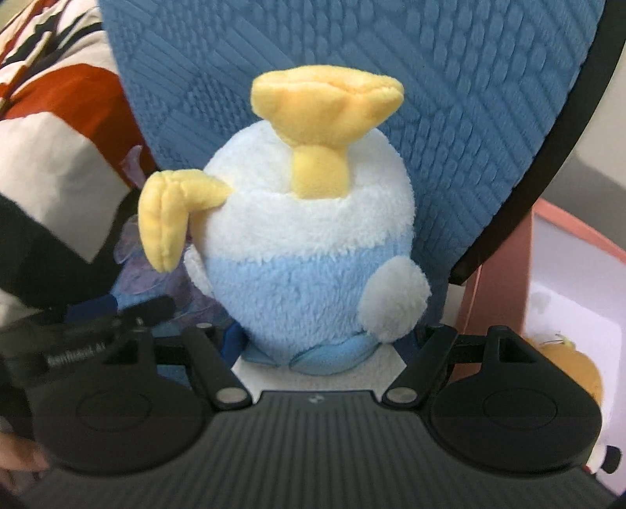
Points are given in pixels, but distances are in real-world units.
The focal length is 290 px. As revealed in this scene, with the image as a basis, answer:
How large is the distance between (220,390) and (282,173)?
6.5 cm

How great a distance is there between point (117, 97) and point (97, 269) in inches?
9.37

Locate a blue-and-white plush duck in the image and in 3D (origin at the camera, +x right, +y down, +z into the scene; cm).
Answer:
(308,250), at (-0.2, 0.2, 8.6)

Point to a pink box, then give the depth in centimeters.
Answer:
(548, 281), 29.3 centimeters

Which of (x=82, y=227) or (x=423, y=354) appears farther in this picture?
(x=82, y=227)

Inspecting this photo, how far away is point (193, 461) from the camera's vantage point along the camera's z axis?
0.036m

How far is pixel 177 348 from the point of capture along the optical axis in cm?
7.8

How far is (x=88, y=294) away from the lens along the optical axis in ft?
0.973

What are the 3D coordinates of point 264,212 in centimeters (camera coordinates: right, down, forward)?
(-1.5, -0.9, 8.7)

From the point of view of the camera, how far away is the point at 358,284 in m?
0.090

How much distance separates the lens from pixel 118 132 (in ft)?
1.000

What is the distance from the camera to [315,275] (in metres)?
0.086

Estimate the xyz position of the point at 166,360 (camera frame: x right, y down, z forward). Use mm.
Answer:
(-46, 37, 77)

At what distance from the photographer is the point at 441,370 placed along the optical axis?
0.067 meters

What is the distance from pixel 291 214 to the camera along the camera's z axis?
0.086 m

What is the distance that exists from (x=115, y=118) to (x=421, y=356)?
1.387 ft

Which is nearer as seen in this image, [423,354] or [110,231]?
[423,354]

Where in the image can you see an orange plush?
(563, 364)

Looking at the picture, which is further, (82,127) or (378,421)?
(82,127)

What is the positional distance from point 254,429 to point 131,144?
0.415 m
